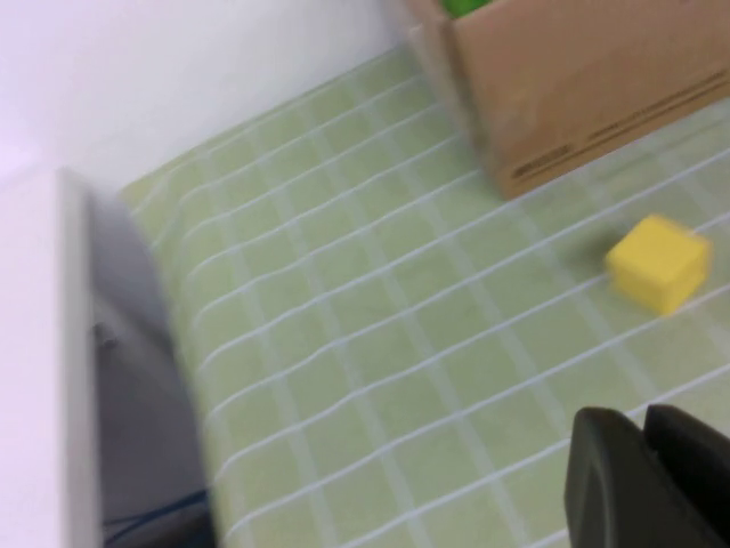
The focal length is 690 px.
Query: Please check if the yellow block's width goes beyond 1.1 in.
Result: Yep
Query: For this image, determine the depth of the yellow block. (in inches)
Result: 14.6 in
